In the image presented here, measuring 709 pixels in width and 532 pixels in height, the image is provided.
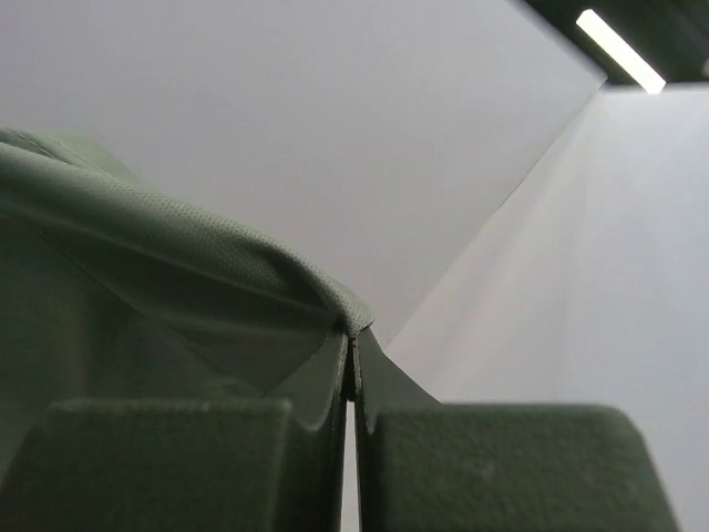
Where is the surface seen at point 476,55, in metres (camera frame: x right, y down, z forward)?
(0.192, -0.338, 0.679)

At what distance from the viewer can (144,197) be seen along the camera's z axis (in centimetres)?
12.9

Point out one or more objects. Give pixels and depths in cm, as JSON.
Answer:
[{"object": "shirt", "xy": [166, 244], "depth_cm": 13.3}]

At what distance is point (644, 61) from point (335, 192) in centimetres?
272.2

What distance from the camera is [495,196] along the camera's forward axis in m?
0.754

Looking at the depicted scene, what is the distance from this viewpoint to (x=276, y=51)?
2.175 ft

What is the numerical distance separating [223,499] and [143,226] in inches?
4.66

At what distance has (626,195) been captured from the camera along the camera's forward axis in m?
0.530

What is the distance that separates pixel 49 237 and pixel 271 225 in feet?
2.009

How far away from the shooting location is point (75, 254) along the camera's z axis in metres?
0.143

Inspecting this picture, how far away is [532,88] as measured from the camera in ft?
2.292

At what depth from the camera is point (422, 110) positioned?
702mm

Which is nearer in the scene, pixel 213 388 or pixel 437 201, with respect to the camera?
pixel 213 388

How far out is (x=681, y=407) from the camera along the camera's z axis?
36.3 centimetres

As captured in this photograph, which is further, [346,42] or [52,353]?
[346,42]

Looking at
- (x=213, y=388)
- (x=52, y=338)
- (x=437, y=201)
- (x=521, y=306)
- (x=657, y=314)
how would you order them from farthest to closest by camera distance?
(x=437, y=201) → (x=521, y=306) → (x=657, y=314) → (x=213, y=388) → (x=52, y=338)

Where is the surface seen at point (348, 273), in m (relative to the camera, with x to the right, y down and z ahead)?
(-0.012, 0.004, 0.780)

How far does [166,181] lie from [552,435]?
77.1 centimetres
